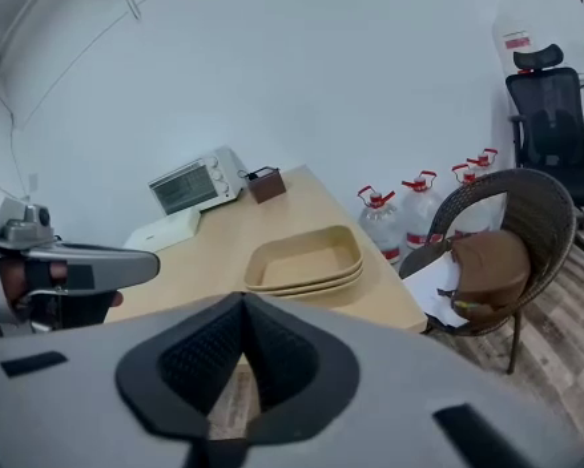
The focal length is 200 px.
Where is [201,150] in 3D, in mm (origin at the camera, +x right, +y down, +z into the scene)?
(-497, -462, 980)

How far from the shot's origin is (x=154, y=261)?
14.4cm

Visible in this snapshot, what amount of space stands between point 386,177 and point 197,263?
1083 mm

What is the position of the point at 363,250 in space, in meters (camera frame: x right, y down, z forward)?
(0.126, 0.031, 0.363)

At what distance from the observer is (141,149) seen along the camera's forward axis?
3.048 feet

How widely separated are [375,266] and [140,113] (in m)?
1.36

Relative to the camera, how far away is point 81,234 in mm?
1161

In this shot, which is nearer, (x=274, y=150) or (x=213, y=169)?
(x=213, y=169)

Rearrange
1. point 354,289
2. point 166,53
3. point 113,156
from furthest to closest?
point 113,156, point 166,53, point 354,289

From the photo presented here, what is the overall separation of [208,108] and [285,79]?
1.469 feet

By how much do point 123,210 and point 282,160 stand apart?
46.18 inches

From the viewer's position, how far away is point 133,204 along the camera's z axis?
1.08 meters

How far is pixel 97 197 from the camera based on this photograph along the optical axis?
40.68 inches

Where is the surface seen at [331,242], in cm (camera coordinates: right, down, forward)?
(7.0, 1.6, 36.3)

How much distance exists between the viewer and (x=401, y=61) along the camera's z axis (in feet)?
2.78

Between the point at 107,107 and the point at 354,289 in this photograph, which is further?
the point at 107,107

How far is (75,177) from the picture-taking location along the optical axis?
0.94m

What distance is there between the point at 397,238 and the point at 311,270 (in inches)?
35.66

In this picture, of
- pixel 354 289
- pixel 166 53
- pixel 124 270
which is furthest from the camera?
pixel 166 53

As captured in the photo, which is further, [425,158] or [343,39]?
[425,158]

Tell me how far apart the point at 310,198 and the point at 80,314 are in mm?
616

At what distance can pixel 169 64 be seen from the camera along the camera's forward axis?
28.71 inches

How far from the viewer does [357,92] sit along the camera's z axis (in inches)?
36.01
